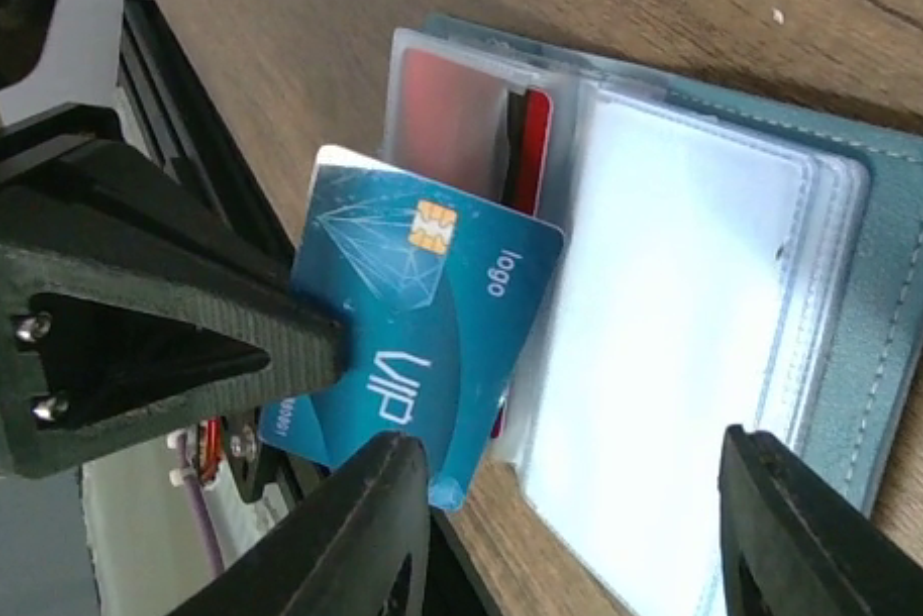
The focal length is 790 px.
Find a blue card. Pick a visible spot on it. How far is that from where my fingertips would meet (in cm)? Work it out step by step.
Where the fingertips would meet: pixel (572, 478), depth ≈ 9.5 cm
Blue card: pixel (435, 273), depth ≈ 16.7 cm
Ahead = object depth − fingertip depth = 16.7 − 9.5 = 7.2 cm
Right of the fingertips ≈ -2.8 cm
Down from the fingertips ≈ -1.8 cm
Distance = √(ahead² + right² + down²) = √(7.2² + (-2.8)² + (-1.8)²) = 7.9 cm
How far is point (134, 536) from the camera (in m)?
0.598
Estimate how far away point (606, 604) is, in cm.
17.6
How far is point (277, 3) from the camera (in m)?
0.328
